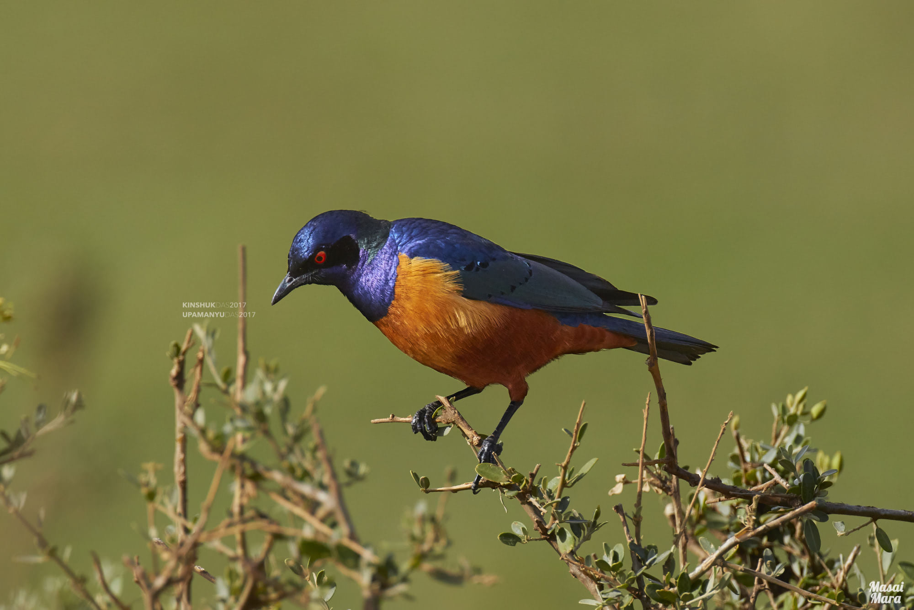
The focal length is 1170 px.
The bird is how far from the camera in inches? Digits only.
20.2
